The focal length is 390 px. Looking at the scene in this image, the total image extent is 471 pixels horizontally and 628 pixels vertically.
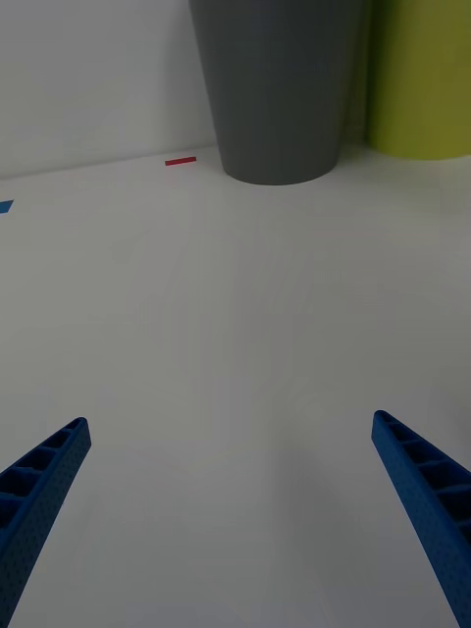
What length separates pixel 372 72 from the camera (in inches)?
19.86

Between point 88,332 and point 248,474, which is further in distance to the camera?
point 88,332

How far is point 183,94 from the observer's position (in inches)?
21.45

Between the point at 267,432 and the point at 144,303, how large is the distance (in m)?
0.156

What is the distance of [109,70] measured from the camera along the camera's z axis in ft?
1.656

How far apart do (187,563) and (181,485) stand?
0.038 metres

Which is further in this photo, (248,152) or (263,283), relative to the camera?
(248,152)

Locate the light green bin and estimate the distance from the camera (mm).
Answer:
(421, 78), 431 mm

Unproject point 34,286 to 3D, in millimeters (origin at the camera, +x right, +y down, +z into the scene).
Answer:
(-186, -28, 358)

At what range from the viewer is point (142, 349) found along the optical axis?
28.4 cm

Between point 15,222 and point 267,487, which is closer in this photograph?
point 267,487

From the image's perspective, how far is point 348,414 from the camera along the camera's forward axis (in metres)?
0.232

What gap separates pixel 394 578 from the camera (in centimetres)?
16.9

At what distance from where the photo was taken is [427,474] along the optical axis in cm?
11.2

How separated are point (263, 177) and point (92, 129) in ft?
0.895

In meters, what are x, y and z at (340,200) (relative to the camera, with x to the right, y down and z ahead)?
(0.119, -0.130, 0.434)

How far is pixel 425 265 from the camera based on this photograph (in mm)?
331

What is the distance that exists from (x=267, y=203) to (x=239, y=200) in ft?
0.114
